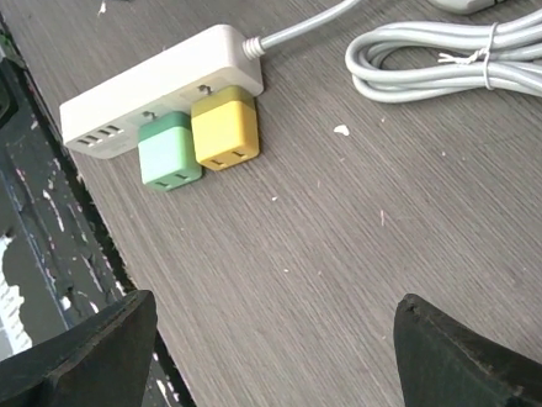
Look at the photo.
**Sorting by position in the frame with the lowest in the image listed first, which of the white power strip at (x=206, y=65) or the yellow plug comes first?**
the yellow plug

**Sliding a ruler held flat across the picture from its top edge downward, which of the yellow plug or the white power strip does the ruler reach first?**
the white power strip

